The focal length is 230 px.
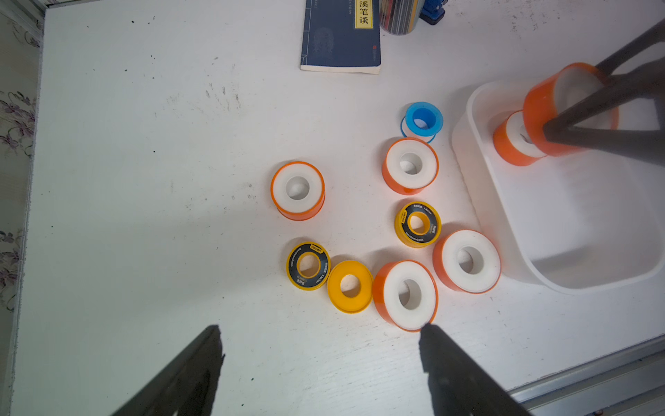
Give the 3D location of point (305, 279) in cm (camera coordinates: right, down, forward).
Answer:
(-2.8, 8.2, 27.6)

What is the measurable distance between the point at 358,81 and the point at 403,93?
2.89 inches

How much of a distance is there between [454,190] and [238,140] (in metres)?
0.319

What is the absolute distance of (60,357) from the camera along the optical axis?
0.873 ft

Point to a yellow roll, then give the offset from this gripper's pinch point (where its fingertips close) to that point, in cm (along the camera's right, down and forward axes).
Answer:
(349, 286), offset (2.6, 4.5, 19.6)

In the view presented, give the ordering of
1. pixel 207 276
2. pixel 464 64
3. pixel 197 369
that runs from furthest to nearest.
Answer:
pixel 464 64 → pixel 207 276 → pixel 197 369

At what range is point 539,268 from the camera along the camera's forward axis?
299 mm

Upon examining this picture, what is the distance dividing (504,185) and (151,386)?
0.403m

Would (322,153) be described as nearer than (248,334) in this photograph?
No

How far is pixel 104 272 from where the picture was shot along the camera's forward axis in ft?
0.958

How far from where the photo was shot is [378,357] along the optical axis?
27.2cm

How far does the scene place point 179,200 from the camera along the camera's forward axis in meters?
0.319

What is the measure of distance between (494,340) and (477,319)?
28mm

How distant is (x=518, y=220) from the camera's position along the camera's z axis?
1.031 feet

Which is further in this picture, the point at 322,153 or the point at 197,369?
the point at 322,153

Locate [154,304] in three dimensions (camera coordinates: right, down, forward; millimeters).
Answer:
(-212, 113, 282)

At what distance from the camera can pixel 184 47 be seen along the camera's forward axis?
390 millimetres

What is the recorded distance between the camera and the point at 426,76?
0.381 m
